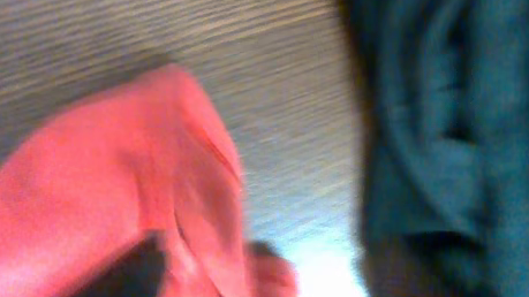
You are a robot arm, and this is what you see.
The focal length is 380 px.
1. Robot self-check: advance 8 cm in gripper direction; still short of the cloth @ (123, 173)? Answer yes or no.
No
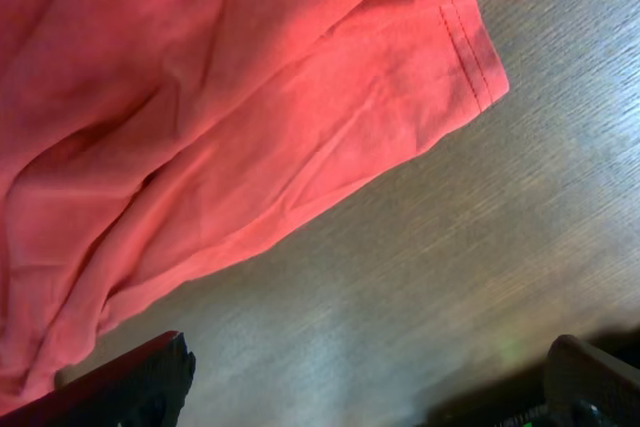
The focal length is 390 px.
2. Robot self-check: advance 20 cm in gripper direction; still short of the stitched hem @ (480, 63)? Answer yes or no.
No
